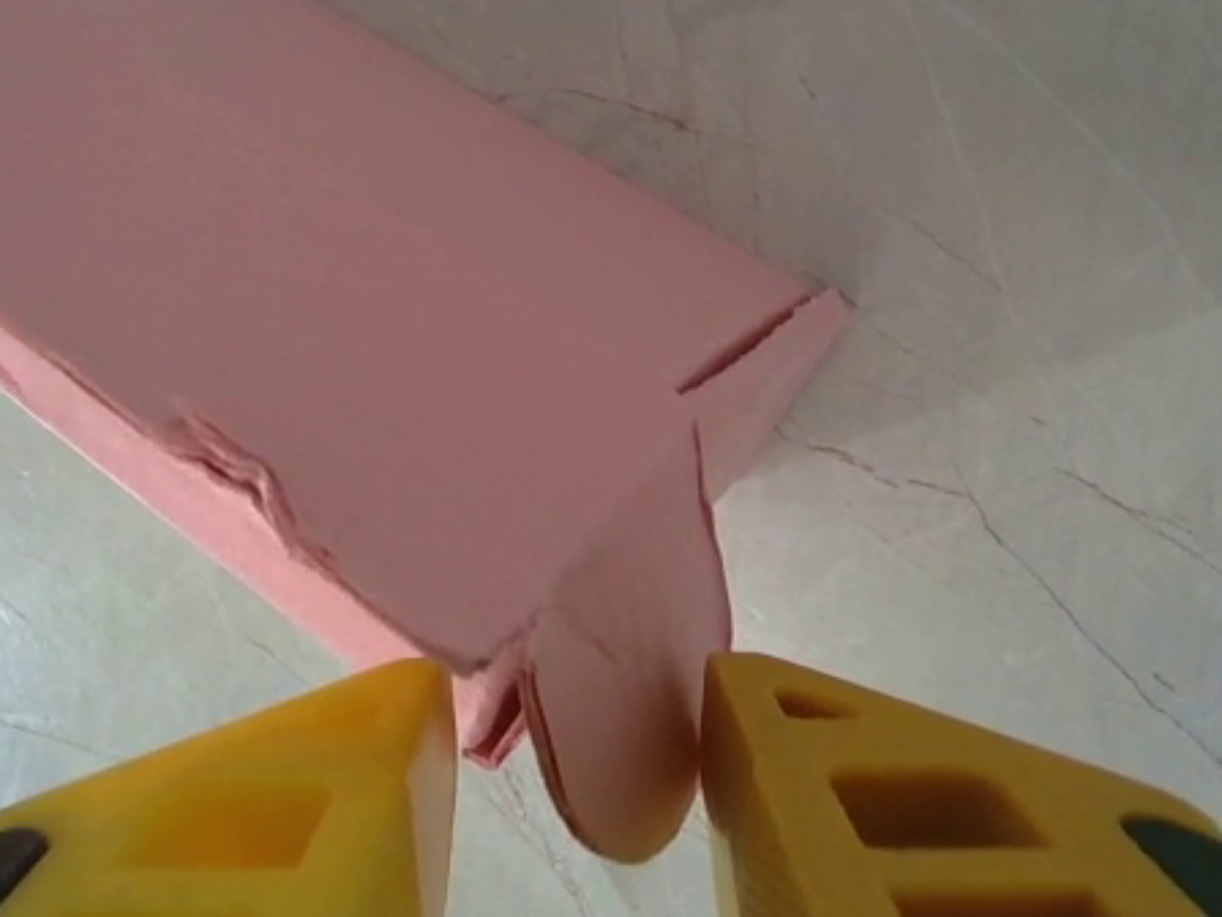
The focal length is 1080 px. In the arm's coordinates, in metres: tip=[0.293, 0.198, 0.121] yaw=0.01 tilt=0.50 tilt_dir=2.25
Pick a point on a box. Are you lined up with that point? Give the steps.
Box: pixel (244, 255)
Going straight down, the gripper lands at: (574, 716)
Offset right in the picture: about -0.031 m
Offset up in the picture: about 0.040 m
Picture right, in the arm's axes = (cos(yaw), sin(yaw)) = (cos(0.01), sin(0.01)) = (1.000, 0.010)
Picture up, in the arm's axes = (-sin(yaw), cos(yaw)) = (-0.010, 1.000)
Move = offset right * picture right + offset up * picture up = -0.031 * (1.000, 0.010) + 0.040 * (-0.010, 1.000) = (-0.031, 0.040) m
Goal = tip + move = (0.293, 0.198) + (-0.031, 0.040) = (0.262, 0.238) m
Length of the move = sqrt((-0.031)^2 + 0.040^2) = 0.051 m
Lined up (within 0.02 m)? 0.051 >= 0.02, so no
